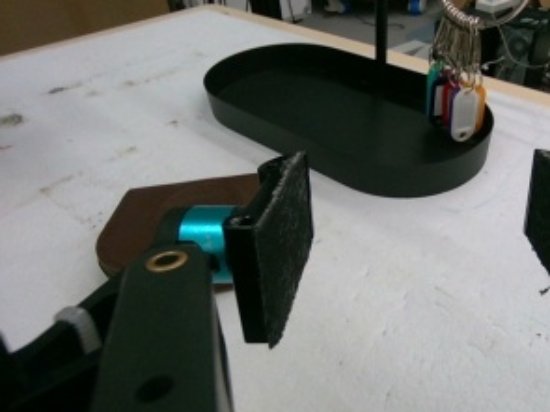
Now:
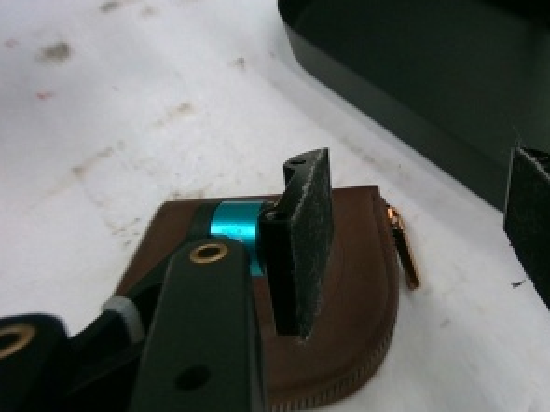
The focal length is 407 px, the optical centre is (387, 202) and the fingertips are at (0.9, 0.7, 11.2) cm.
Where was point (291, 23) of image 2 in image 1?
[216, 94]
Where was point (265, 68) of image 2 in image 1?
[193, 125]
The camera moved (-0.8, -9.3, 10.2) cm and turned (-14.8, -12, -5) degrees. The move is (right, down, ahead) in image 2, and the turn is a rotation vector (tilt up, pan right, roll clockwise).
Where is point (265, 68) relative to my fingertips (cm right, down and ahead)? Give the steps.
Same point in image 1: (193, 125)
Lens distortion: small
Corrected for the turn = (193, 125) rotated by (14.8, 12, 5) degrees = (289, 4)
Parallax in y = 4 - 68 = -64 px
Pixels from centre = 4 - 202 = -198 px
Depth = (focal length * move down - pixels from centre * move ahead) / parallax = (407 * (-9.3) - (-198) * 10.2) / (-64) = (-3785.1 - (-2019.6)) / (-64) = -1765.5 / (-64) = 27.6 cm
Right of the camera = (x - centre x) * depth / focal length = (265 - 387) * 27.6 / 407 = -8.3 cm
Down from the camera = (y - centre y) * depth / focal length = (68 - 202) * 27.6 / 407 = -9.1 cm
Offset = (right, down, depth) - fingertips = (-8.3, -9.1, 27.6) - (0.9, 0.7, 11.2) = (-9.2, -9.8, 16.4) cm
Is that point where the fingertips would close? no
